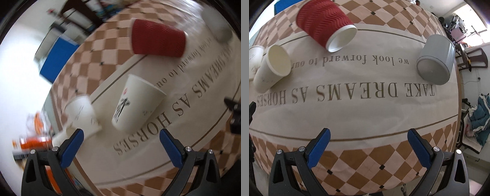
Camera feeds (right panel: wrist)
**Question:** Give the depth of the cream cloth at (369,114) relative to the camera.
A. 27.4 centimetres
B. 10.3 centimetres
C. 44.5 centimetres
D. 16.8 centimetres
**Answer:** D

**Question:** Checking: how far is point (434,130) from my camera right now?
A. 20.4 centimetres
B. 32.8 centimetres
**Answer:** A

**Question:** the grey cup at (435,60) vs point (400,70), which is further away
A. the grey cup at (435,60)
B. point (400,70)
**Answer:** B

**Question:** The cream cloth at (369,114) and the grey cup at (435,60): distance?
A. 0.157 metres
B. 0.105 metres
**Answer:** A

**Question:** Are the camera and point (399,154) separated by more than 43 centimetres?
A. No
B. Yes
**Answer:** A

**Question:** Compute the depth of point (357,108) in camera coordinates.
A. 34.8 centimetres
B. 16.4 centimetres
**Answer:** B

